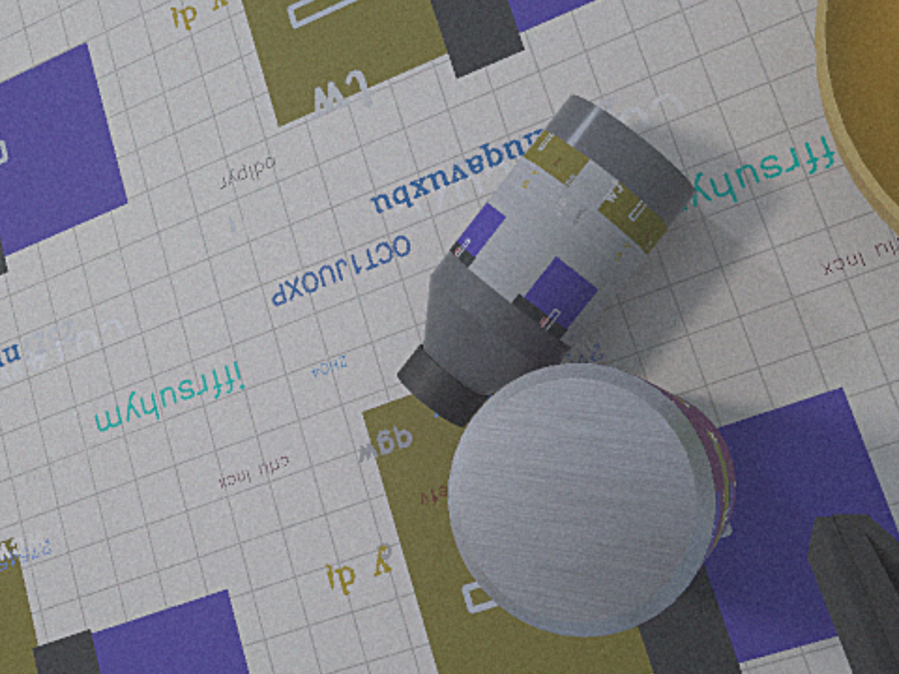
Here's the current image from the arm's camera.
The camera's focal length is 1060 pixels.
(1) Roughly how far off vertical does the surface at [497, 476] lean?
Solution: Around 90 deg
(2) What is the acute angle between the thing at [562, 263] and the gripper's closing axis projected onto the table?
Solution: Around 49 deg
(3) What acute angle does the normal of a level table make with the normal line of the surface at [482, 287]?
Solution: Around 5 deg
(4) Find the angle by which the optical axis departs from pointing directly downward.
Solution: Around 18 deg
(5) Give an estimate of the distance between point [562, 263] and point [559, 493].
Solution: Around 4 inches
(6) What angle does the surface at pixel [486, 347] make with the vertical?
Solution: Around 50 deg
